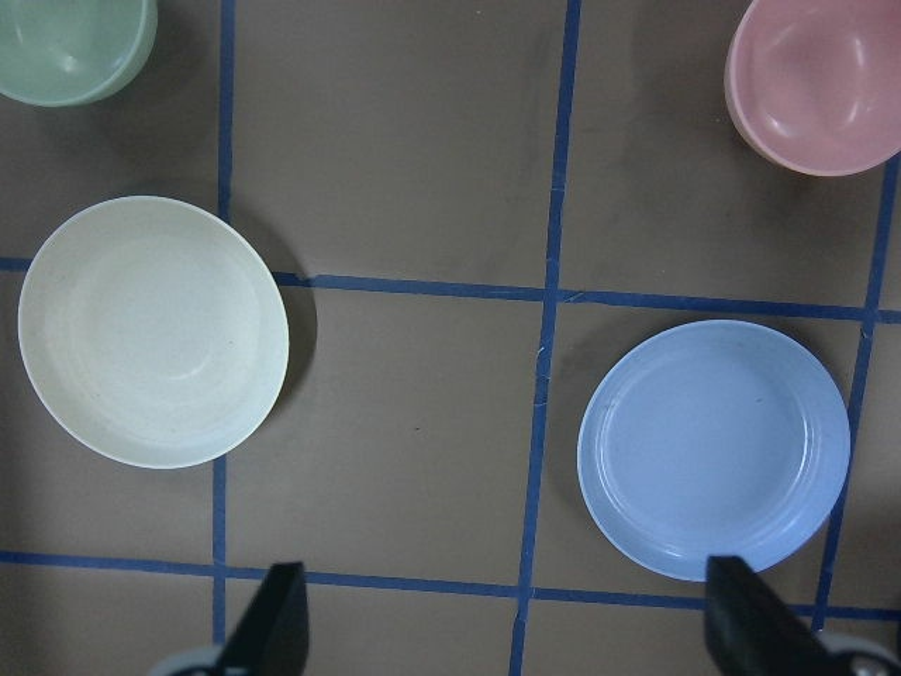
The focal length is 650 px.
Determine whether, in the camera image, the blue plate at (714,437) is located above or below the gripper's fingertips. In the camera image, the blue plate at (714,437) is above the gripper's fingertips.
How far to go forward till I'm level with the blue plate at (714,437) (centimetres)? Looks like 34.1 centimetres.
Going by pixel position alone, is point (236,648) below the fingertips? Yes.
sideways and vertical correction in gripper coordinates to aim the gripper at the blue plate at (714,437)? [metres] Shift 0.188 metres to the right and 0.057 metres down.
